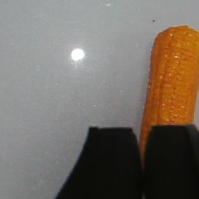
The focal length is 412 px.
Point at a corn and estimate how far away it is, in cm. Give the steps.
Location: (176, 76)
Endpoints: (147, 90), (197, 97)
Size in the image = √((197 - 147)² + (97 - 90)²) = 50 px
True size ≈ 3.9 cm
Distance = focal length · true size / size in the image = 412 · 3.9 / 50 = 32.1 cm
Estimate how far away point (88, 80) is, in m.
0.375
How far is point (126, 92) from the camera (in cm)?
36.6
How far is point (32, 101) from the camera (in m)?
0.367
